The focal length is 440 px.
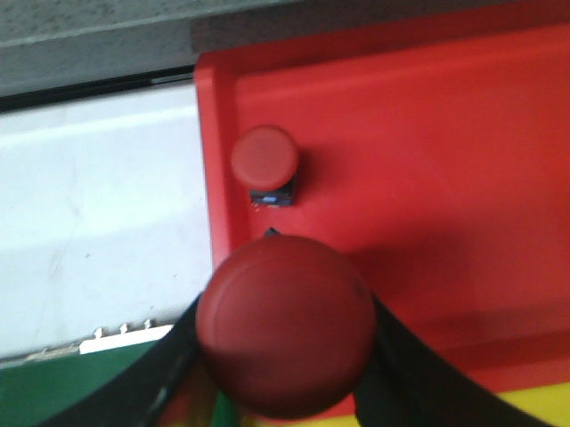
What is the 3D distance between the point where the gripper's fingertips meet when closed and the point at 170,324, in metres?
0.22

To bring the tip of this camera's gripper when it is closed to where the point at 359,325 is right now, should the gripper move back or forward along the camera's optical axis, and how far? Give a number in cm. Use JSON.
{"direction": "back", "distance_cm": 3.1}

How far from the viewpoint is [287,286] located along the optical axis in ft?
0.28

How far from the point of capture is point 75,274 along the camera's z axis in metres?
0.32

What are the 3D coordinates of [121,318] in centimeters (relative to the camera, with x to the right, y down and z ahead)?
(-11.3, 8.2, 31.1)

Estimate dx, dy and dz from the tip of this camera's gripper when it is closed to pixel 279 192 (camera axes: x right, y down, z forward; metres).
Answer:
(-0.005, -0.039, 0.163)

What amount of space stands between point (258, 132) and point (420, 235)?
139 millimetres

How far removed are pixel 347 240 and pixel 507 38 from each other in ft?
0.64

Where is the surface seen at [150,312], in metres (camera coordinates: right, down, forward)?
(-0.093, 0.077, 0.311)

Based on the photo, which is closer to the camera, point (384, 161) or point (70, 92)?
point (384, 161)

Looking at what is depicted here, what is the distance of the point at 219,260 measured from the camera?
0.939 feet

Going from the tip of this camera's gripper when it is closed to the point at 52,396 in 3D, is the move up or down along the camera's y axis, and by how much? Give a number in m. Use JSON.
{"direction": "down", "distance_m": 0.073}

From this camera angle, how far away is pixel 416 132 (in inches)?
12.64

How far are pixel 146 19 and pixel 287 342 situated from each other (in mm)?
224

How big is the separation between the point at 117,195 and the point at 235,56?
13.5 cm

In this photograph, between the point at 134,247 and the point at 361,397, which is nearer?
the point at 361,397

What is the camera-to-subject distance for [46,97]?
34.2 cm

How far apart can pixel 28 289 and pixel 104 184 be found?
91 mm

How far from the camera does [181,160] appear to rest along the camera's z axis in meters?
0.33

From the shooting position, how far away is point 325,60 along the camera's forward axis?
33.3 cm

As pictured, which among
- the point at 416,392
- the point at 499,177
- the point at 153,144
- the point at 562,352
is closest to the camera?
the point at 416,392

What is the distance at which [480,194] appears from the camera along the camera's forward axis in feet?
1.02

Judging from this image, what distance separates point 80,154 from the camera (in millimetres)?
337

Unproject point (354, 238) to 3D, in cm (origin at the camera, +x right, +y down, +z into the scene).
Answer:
(5.1, 2.5, 31.0)

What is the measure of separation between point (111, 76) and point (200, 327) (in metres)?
0.30

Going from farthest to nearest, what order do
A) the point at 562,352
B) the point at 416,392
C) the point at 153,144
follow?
the point at 153,144 → the point at 562,352 → the point at 416,392

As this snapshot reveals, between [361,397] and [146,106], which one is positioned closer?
[361,397]
